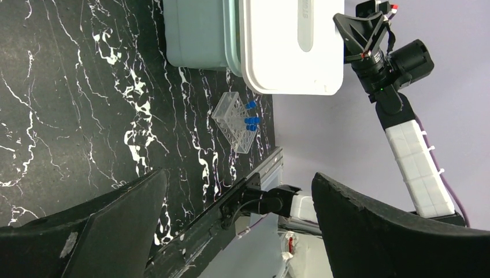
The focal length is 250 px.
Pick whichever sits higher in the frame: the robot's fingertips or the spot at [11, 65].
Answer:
The spot at [11, 65]
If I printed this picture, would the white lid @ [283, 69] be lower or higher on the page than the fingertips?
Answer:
Higher
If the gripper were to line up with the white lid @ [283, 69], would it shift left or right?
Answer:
Right!
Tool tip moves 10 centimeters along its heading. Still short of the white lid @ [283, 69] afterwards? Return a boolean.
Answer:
True
